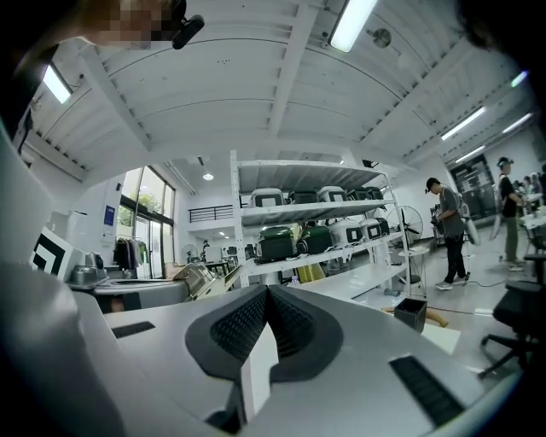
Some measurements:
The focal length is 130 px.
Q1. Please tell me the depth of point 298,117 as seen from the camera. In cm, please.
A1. approx. 156.5 centimeters

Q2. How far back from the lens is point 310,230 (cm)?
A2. approx. 112.2 centimeters

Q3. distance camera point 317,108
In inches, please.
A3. approx. 56.0 inches

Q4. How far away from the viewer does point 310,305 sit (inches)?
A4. approx. 2.8 inches

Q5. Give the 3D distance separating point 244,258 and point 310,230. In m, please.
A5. approx. 0.625 meters

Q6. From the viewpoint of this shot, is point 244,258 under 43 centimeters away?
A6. no

